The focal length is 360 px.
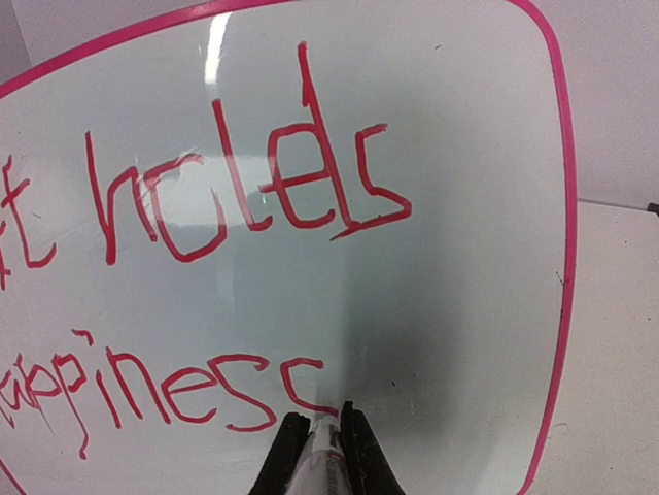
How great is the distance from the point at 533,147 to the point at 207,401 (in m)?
0.162

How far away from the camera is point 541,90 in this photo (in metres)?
0.107

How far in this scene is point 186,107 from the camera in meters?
0.105

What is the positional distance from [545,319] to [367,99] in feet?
0.377

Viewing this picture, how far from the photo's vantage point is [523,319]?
12.9cm

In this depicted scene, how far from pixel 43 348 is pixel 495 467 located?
0.763 ft

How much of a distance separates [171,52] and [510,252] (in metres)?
0.141

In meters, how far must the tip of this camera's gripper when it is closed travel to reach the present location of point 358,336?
0.039

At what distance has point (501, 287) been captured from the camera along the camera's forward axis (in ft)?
0.409

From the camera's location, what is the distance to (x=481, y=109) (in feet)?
0.358

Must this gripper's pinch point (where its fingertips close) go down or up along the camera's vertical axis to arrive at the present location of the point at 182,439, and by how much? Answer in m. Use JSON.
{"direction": "down", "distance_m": 0.035}

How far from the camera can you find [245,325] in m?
0.123

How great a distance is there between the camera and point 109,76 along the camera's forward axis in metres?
0.100

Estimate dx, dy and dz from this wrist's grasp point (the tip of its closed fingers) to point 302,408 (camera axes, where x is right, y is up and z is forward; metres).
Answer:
(-0.010, -0.013, 0.039)

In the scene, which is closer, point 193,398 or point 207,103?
point 207,103

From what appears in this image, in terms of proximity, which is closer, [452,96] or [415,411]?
[452,96]

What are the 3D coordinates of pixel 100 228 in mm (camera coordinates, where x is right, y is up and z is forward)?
(-81, 7, 113)

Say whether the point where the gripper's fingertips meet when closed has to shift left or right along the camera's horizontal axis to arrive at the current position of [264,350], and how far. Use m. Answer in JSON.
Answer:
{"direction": "left", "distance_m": 0.023}

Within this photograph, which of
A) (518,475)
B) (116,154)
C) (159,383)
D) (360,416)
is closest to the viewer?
(360,416)

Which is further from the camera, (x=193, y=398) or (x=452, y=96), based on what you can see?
(x=193, y=398)

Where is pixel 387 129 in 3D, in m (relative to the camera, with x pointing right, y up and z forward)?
(0.022, 0.039, 0.110)

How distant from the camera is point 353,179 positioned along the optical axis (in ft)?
0.373

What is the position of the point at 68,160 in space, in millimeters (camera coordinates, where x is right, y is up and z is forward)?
(-94, 33, 106)

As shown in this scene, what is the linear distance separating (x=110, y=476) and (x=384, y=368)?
160 millimetres

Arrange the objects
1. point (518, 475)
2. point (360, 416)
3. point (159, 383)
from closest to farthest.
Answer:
point (360, 416), point (159, 383), point (518, 475)

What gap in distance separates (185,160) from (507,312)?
5.21 inches

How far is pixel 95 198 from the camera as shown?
4.34 inches
